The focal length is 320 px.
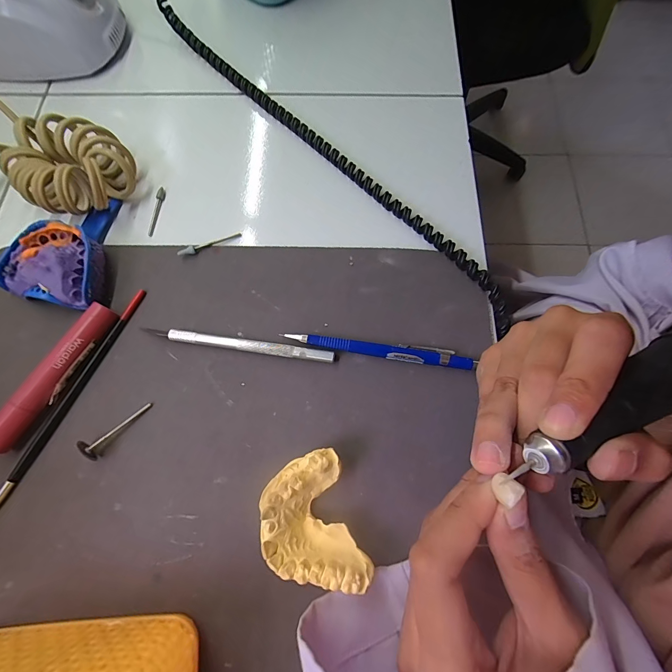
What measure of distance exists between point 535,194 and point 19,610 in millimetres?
1647

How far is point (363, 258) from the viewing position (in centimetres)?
24.2

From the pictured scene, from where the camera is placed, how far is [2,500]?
195 millimetres

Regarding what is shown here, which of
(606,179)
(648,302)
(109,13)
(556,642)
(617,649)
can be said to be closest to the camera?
(556,642)

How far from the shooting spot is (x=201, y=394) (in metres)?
0.216

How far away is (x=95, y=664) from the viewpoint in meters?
0.137

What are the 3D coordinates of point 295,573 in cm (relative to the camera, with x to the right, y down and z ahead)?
(-2.1, 12.1, 16.3)

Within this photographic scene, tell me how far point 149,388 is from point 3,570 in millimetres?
126

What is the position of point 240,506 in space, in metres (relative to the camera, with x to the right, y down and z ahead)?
(-0.058, 0.104, 0.194)

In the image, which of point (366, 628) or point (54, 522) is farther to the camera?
point (54, 522)

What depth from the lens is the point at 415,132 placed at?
1.129 feet

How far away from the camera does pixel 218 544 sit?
18.9 cm

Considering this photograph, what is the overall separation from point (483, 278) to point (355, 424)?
0.451 feet

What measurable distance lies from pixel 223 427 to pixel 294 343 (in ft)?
0.235

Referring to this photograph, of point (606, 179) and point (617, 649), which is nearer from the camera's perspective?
point (617, 649)

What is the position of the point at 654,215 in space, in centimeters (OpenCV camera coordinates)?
(134.4, -50.7, 134.3)

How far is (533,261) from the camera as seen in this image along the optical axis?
114.8cm

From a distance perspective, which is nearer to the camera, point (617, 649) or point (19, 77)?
point (617, 649)

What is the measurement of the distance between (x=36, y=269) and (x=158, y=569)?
8.29 inches

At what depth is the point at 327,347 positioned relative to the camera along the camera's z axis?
0.217 m

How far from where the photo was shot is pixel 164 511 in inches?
7.64

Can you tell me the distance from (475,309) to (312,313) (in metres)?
0.118

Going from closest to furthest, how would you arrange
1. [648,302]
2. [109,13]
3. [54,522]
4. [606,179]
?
[54,522] < [648,302] < [109,13] < [606,179]
